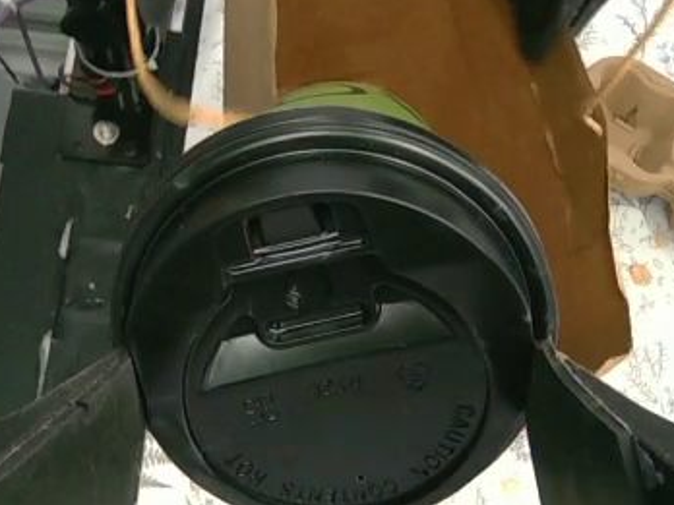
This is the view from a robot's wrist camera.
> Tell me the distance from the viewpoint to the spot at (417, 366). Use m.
0.142 meters
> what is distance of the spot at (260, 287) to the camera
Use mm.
133 millimeters
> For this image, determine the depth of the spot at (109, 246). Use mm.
582 millimeters
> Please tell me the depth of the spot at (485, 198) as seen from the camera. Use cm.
13.7 centimeters
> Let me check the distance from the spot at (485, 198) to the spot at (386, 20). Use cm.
30.7 centimeters
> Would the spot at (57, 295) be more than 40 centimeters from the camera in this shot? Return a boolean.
true
